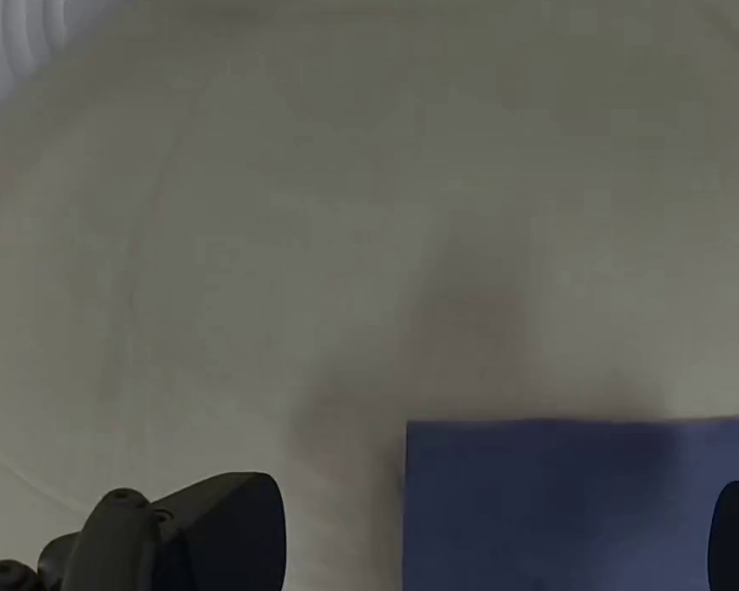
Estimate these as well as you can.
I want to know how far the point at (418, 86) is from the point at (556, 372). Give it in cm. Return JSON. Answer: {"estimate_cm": 20.9}
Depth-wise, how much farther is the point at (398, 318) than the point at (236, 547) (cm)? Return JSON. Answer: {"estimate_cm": 11.5}
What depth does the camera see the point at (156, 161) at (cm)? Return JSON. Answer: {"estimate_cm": 29.7}
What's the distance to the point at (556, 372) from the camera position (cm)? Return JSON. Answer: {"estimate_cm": 17.5}
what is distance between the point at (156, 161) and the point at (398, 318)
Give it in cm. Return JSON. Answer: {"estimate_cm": 20.6}
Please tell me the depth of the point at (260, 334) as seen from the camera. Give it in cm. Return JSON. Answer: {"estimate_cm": 21.0}
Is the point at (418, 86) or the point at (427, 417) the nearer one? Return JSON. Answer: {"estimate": "point at (427, 417)"}
